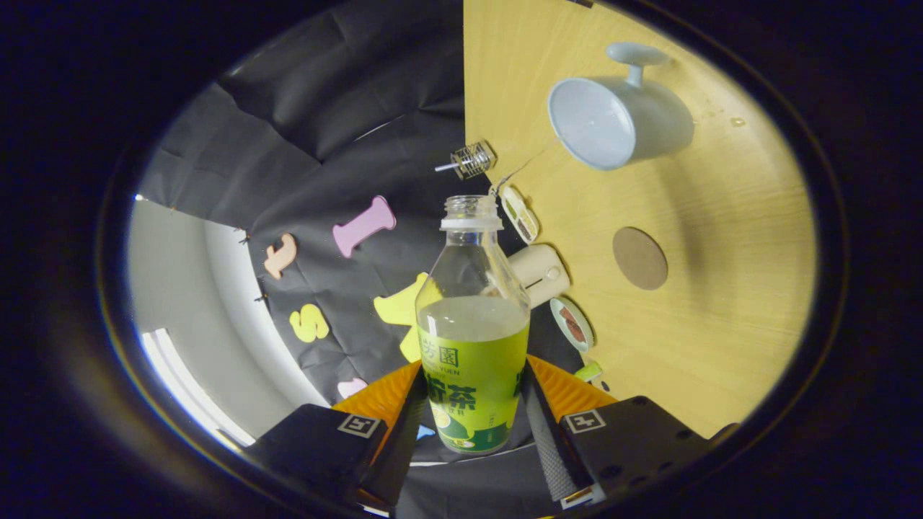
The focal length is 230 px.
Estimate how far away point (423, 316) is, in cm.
10.6
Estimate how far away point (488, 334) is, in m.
0.098
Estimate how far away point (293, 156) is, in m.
0.670
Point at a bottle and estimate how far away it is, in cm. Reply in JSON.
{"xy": [472, 298], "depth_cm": 10.2}
